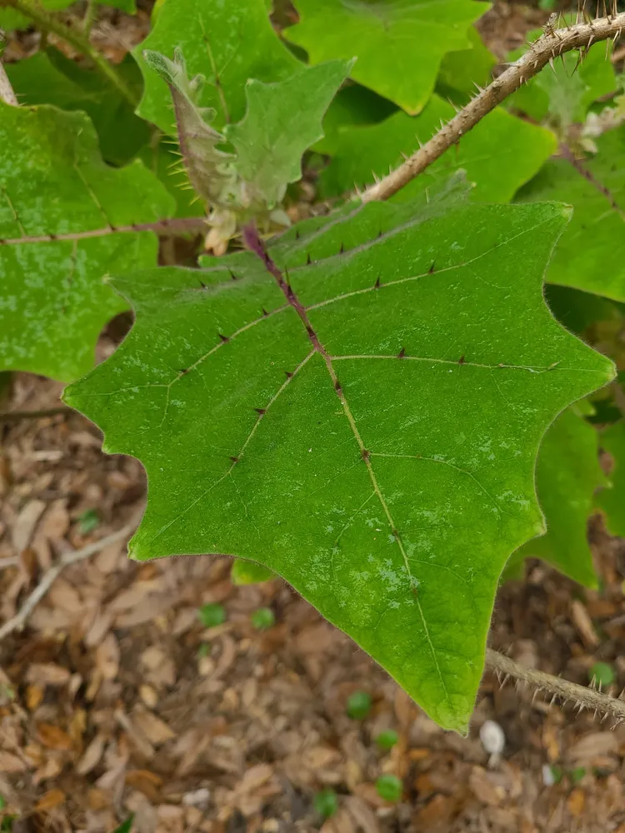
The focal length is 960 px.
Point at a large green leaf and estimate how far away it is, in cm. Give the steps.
Location: (357, 420)
Edge pixels: (115, 282), (540, 524)
Apparent size = sqrt((540 - 115)^2 + (524 - 282)^2) = 489 px
Physical size: about 21.0 cm
Distance = focal length * physical size / apparent size = 960 * 21.0 / 489 = 41.2 cm
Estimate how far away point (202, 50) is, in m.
0.543
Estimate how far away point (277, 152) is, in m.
0.520
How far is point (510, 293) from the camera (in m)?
0.418
